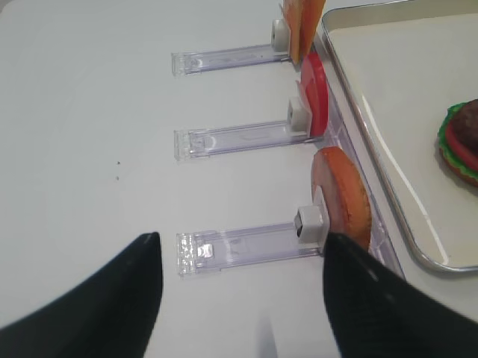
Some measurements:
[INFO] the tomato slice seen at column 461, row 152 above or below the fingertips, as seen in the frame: above
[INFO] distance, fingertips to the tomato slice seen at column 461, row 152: 0.293 metres
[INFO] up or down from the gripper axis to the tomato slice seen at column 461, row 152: down
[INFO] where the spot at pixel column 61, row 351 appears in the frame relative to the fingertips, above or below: below
